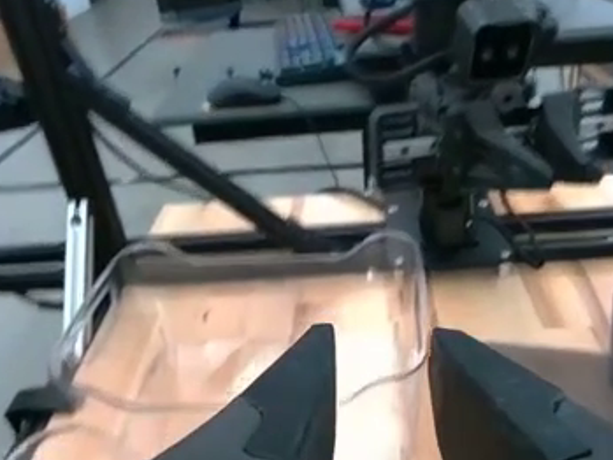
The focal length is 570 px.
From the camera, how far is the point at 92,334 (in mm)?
562

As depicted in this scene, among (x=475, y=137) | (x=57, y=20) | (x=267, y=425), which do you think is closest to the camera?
(x=267, y=425)

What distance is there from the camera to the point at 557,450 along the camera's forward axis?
0.193 ft

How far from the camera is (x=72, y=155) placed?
0.55 m

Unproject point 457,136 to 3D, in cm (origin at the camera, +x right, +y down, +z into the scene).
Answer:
(9.7, -6.0, 36.2)

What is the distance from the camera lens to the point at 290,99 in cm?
89.8

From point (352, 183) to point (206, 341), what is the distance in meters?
0.42

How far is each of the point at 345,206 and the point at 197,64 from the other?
527mm

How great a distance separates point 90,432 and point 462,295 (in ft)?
1.16

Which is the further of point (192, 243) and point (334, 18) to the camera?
point (334, 18)

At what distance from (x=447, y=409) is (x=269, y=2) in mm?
3557

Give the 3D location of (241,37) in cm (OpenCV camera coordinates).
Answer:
(-13.6, -40.7, 122.4)

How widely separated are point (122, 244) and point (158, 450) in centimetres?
24.5

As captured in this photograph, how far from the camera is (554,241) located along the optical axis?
589 mm

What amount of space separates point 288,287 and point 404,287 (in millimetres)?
120

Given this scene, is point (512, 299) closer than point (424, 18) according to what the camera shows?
No

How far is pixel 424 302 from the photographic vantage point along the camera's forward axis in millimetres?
543

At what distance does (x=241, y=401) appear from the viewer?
0.07 metres

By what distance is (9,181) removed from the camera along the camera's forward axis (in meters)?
2.88

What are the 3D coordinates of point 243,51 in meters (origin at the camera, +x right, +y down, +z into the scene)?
(-0.121, -0.347, 1.123)

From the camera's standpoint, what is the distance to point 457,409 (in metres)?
0.09

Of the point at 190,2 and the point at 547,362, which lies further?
the point at 190,2

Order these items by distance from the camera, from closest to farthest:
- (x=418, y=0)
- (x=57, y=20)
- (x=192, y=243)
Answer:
(x=418, y=0) → (x=57, y=20) → (x=192, y=243)
